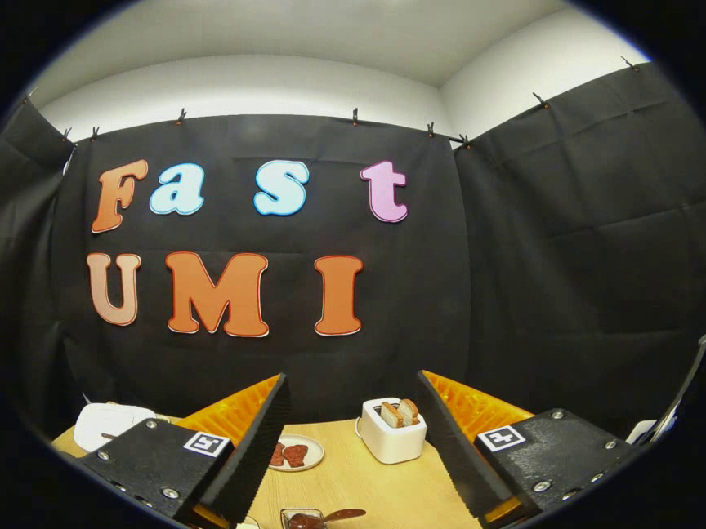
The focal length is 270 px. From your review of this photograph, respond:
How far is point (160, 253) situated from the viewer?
27.43 inches

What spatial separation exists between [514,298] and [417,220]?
19.19 inches

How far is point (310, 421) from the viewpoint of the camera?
0.76 metres

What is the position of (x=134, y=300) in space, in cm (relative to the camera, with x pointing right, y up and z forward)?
(-73.5, -14.0, 65.3)

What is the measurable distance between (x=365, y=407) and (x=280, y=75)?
199.6cm

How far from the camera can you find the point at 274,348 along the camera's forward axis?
0.76 m

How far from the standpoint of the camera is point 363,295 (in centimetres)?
85.1

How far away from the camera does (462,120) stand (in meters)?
1.48

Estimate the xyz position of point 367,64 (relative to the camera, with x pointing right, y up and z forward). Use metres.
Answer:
(0.123, 1.786, 1.501)

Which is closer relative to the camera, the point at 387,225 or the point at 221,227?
the point at 221,227

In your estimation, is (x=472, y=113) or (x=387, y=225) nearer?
(x=387, y=225)

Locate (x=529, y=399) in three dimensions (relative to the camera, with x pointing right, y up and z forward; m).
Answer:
(0.602, -0.525, 0.632)

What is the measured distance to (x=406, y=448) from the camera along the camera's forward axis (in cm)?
46.4

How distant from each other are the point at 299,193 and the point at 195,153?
0.44 meters

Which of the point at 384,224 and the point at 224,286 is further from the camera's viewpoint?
the point at 384,224

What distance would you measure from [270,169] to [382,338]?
755 millimetres

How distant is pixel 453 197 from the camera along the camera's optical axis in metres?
1.02

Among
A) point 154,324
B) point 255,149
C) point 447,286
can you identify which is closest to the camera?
point 154,324

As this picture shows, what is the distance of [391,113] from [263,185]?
119.5 cm

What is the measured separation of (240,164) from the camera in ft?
2.61

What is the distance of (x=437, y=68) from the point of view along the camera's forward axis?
1.50m

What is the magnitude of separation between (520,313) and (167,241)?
1230mm

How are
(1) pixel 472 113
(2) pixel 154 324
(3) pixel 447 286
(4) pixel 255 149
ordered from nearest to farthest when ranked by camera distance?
(2) pixel 154 324 → (4) pixel 255 149 → (3) pixel 447 286 → (1) pixel 472 113
